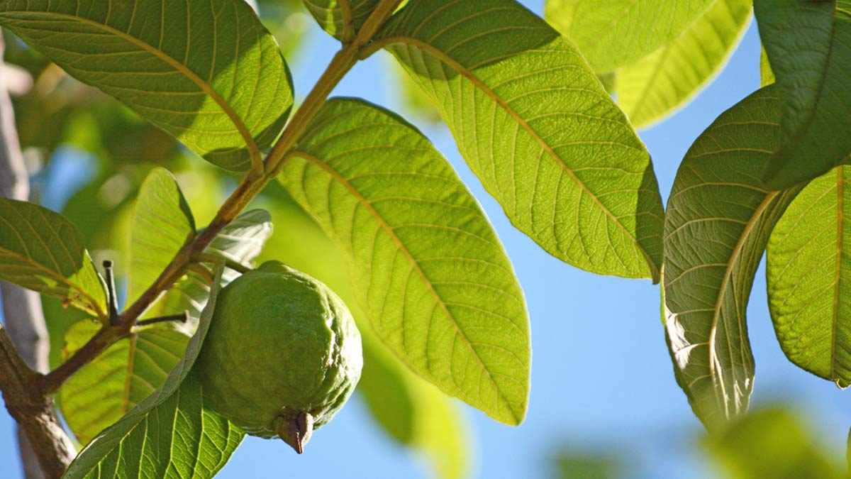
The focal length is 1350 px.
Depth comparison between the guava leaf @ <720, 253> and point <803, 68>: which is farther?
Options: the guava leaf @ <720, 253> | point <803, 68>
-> the guava leaf @ <720, 253>
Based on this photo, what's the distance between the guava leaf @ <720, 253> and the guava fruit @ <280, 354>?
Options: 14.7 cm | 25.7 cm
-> 14.7 cm
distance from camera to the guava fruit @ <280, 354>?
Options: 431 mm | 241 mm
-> 431 mm
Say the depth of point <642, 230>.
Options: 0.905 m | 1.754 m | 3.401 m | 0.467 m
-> 0.467 m
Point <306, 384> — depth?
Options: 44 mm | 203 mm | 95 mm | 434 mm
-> 434 mm
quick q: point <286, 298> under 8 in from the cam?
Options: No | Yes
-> No
